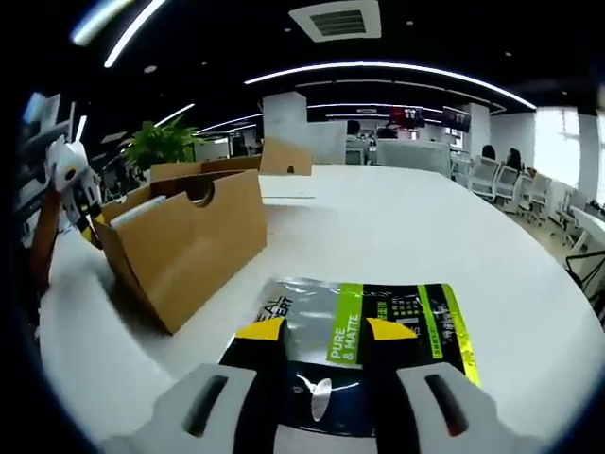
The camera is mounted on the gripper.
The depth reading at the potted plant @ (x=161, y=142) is 54.0 cm.
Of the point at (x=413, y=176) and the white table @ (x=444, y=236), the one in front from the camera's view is the white table @ (x=444, y=236).
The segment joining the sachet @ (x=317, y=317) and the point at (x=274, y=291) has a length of 4.6 cm.
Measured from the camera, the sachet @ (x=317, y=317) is 13.3 cm away.
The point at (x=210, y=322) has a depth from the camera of 12.9 cm.
